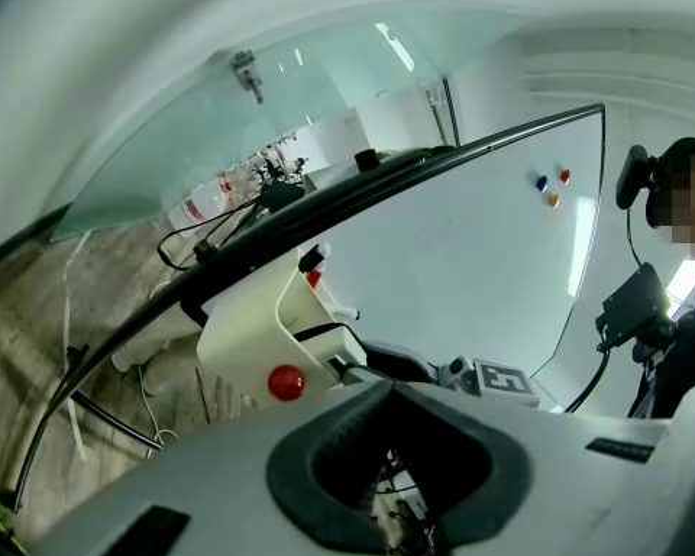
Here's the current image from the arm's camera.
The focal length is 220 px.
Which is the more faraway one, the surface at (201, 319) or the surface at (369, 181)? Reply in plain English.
Of the surface at (201, 319) and the surface at (369, 181), the camera is farther from the surface at (201, 319).

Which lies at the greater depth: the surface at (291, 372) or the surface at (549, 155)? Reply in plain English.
Between the surface at (291, 372) and the surface at (549, 155), the object deeper in the scene is the surface at (549, 155).

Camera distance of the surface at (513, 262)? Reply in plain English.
The surface at (513, 262) sits 34.5cm from the camera.

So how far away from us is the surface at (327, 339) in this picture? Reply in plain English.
Seen from the camera, the surface at (327, 339) lies at a depth of 20.0cm.

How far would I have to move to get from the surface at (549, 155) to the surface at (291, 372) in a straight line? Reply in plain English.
The surface at (549, 155) and the surface at (291, 372) sit about 49.8cm from each other.

